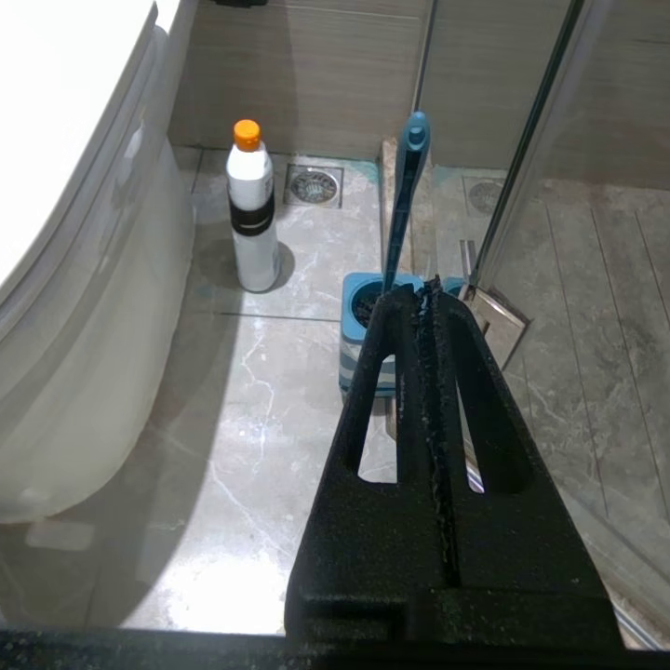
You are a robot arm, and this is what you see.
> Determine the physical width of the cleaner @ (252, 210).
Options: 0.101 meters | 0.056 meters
0.056 meters
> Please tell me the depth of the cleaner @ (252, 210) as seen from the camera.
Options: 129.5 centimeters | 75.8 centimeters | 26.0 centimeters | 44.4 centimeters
75.8 centimeters
